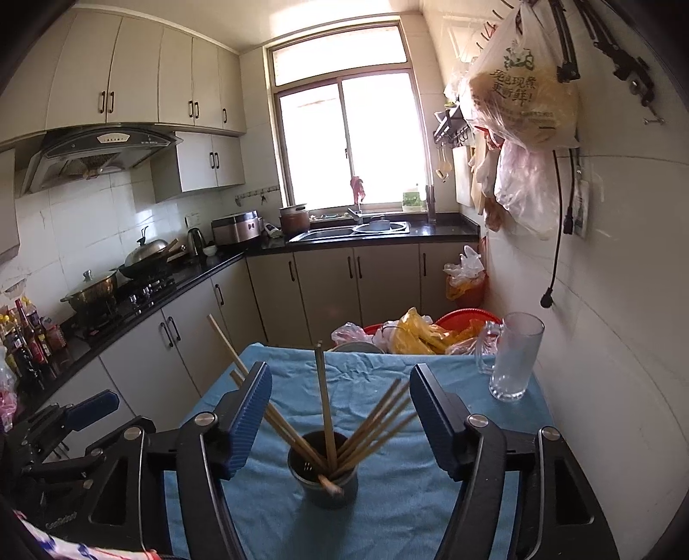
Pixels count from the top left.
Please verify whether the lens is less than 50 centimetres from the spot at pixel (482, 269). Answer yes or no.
no
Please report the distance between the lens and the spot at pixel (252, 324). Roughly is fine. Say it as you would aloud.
one hundred seventy-five centimetres
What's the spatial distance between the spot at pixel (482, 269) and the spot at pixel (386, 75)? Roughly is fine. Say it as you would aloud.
one hundred sixty-five centimetres
